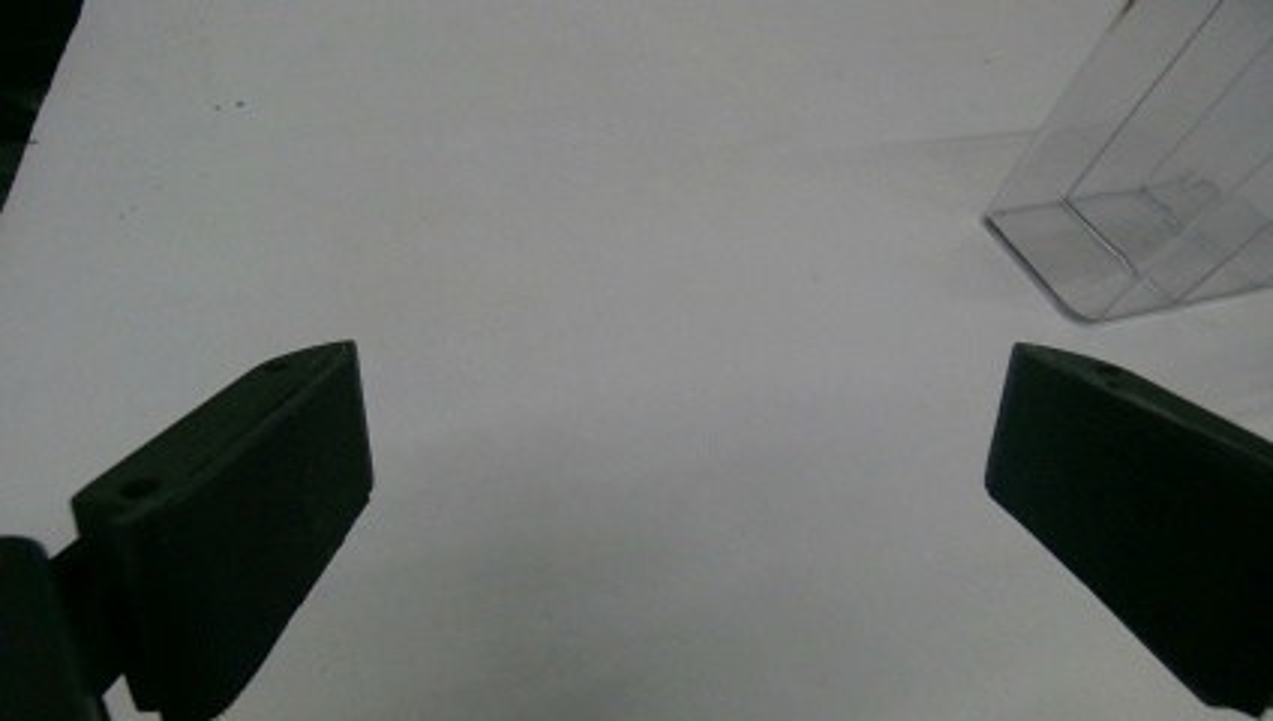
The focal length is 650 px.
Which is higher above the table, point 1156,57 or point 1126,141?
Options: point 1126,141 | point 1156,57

point 1156,57

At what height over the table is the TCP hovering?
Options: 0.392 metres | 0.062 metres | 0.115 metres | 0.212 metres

0.062 metres

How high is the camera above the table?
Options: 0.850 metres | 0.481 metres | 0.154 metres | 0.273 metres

0.154 metres

